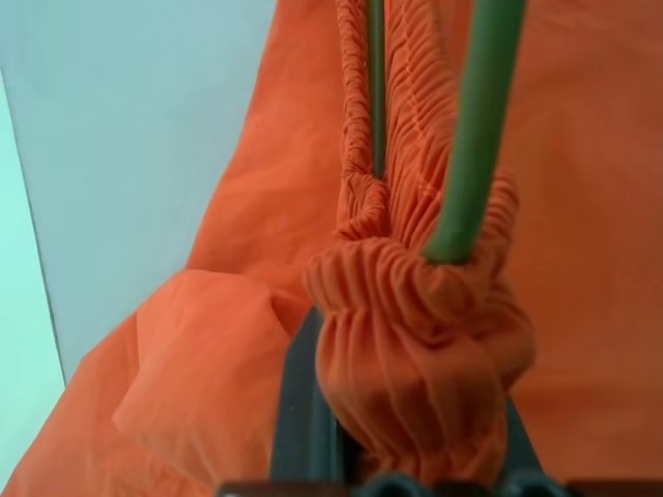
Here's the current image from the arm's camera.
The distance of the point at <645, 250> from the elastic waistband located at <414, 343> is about 13.2 cm.
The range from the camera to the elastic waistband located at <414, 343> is 6.4 cm.
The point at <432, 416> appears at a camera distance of 6.3 cm.
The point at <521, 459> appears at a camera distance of 6.5 cm.
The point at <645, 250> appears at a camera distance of 14.7 cm.
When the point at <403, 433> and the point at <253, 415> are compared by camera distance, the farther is the point at <253, 415>.
